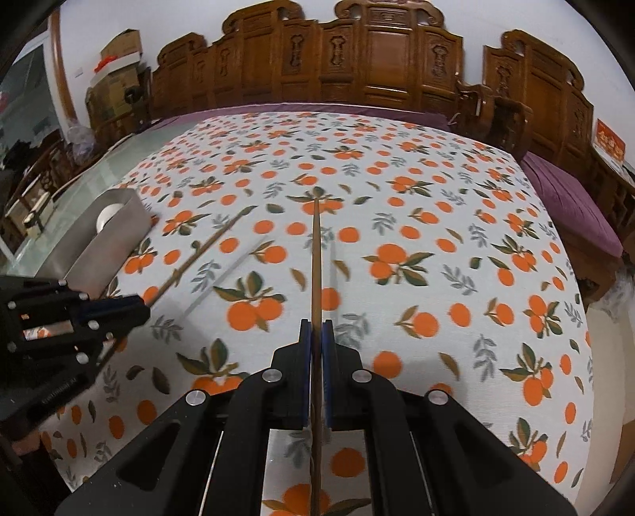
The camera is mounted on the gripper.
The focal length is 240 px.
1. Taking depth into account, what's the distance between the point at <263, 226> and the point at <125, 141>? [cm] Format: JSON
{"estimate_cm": 103}
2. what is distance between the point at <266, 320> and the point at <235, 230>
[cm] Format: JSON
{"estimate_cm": 12}
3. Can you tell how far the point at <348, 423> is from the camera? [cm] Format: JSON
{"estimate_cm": 7}
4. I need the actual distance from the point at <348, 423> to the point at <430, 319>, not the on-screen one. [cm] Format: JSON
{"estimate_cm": 13}
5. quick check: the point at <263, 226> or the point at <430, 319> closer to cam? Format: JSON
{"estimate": "point at <430, 319>"}
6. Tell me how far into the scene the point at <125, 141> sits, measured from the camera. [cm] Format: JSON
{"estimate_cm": 71}
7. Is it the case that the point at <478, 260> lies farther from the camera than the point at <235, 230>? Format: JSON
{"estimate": false}
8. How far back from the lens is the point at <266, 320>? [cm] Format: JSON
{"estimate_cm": 18}
